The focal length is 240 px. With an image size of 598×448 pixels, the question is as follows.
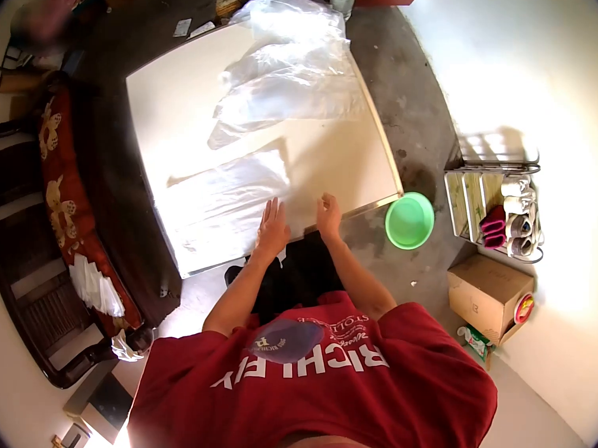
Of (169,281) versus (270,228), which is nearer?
(270,228)

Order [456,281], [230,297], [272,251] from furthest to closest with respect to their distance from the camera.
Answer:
[456,281] > [272,251] > [230,297]

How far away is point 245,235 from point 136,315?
2.766 feet

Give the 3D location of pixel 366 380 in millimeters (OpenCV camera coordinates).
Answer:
(76, 176, 224)

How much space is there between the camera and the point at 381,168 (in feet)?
2.43

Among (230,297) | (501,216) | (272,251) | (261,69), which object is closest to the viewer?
(230,297)

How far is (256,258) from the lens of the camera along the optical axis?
550 mm

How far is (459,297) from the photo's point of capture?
127.8cm

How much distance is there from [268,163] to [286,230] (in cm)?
22.1

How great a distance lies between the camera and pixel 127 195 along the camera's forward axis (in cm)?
113.7

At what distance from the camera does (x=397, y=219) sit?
1256 millimetres

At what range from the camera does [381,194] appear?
750 millimetres

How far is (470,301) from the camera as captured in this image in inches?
46.09

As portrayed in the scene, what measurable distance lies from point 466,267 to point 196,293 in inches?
94.98

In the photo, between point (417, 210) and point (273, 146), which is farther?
point (417, 210)

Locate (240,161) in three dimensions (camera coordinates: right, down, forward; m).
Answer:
(-0.178, -0.192, 0.709)

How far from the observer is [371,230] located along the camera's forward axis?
137.5cm

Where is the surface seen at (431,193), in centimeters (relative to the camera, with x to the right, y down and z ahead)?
(82.3, -18.9, 133.5)

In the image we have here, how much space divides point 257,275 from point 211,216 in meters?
0.32

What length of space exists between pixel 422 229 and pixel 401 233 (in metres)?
0.15

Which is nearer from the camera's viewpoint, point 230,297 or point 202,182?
point 230,297

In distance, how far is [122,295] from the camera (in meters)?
0.95

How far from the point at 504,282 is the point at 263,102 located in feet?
6.31
